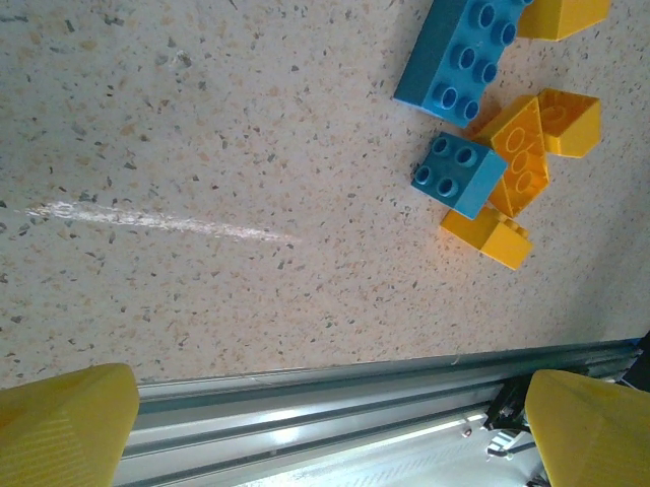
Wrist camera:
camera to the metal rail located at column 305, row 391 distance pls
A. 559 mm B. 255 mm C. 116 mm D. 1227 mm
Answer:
B
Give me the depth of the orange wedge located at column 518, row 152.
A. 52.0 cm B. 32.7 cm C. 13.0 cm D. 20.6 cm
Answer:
D
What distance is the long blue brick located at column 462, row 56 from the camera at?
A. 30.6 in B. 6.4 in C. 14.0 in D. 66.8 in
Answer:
B
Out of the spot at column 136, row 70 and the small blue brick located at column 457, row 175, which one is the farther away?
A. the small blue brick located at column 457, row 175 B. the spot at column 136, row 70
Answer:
A
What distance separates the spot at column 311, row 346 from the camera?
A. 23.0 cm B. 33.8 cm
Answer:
A
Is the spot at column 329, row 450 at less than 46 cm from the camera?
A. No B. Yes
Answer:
B
